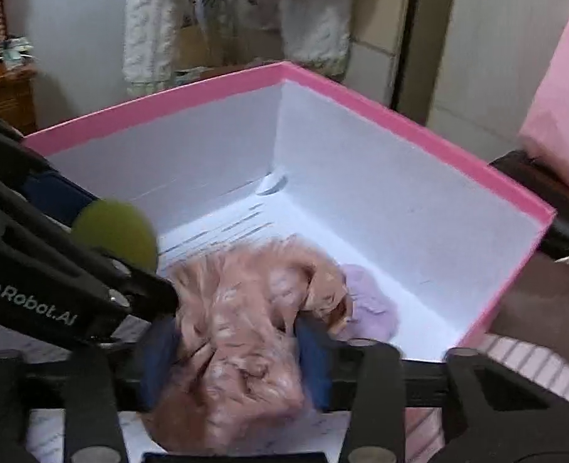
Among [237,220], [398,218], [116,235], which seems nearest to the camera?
[116,235]

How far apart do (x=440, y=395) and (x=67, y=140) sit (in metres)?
0.211

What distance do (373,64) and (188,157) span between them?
977 millimetres

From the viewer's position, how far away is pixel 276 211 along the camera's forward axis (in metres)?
0.349

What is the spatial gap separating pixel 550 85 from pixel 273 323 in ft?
2.440

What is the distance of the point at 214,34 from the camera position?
1402 millimetres

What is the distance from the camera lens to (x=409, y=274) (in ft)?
0.969

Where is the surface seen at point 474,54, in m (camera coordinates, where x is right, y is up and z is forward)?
(0.389, 0.347, 0.839)

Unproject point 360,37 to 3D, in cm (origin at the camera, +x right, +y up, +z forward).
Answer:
(20.5, 49.7, 113.2)

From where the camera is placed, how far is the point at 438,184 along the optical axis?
0.254 metres

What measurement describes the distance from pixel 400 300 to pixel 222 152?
15.3 cm

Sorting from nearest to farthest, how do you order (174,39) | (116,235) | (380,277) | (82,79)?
1. (116,235)
2. (380,277)
3. (174,39)
4. (82,79)

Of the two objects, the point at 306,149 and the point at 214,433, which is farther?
the point at 306,149

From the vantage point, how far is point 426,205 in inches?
10.49

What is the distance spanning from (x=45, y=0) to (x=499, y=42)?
4.022ft

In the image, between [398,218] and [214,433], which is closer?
[214,433]

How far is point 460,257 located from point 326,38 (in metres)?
0.991

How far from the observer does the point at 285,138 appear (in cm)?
33.5

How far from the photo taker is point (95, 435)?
6.0 cm

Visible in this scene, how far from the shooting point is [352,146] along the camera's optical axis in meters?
0.292

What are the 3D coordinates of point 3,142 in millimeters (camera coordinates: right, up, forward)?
(-111, 35, 159)

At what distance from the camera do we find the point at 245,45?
138.2cm

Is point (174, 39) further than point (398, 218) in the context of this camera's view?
Yes
